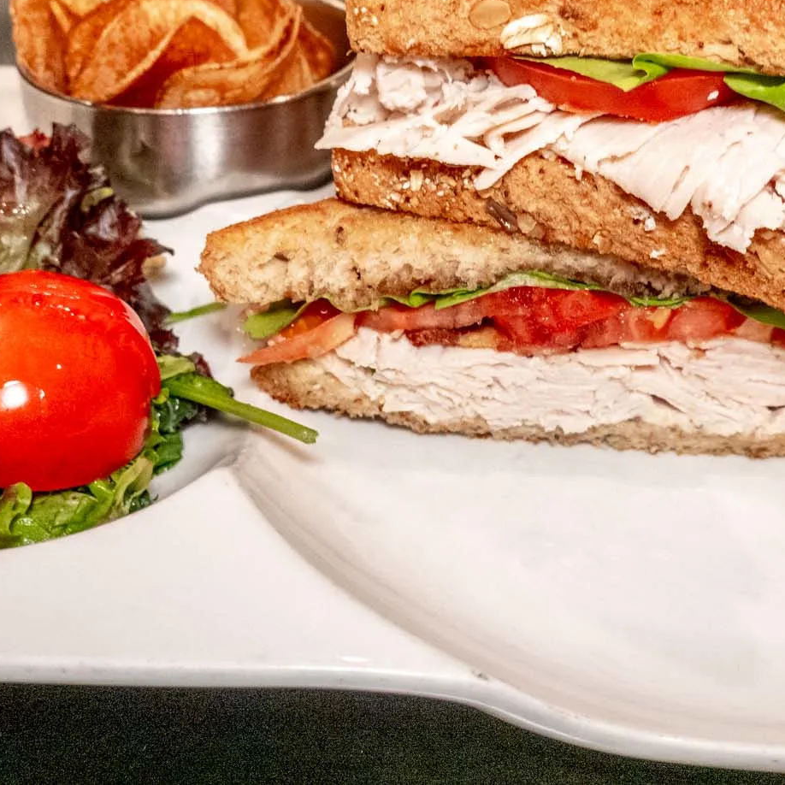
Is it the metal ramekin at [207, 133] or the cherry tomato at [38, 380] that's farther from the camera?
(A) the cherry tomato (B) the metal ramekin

(B) the metal ramekin

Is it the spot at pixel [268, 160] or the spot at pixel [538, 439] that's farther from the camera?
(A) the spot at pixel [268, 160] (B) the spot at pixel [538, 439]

(A) the spot at pixel [268, 160]

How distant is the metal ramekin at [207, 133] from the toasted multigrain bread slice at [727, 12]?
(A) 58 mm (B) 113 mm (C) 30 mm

(B) 113 mm

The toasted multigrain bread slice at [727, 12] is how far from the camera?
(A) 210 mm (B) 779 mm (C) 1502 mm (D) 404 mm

(A) 210 mm

